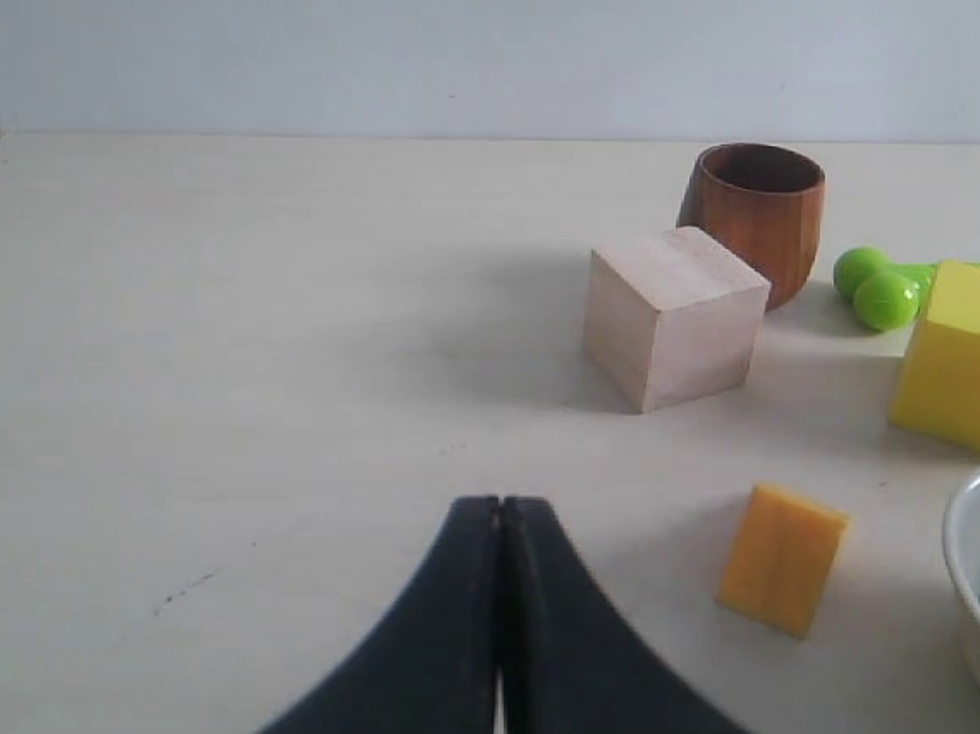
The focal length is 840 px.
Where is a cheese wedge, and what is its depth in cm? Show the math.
Pixel: (783, 557)
Edge pixels: (757, 621), (804, 497)
Apparent size = sqrt((804 - 757)^2 + (621 - 497)^2) = 133 px
Real size ≈ 4.8 cm
Distance from the camera = focal length * real size / apparent size = 840 * 4.8 / 133 = 30.3 cm
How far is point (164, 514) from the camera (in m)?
0.354
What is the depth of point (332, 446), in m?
0.387
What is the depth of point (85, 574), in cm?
32.9
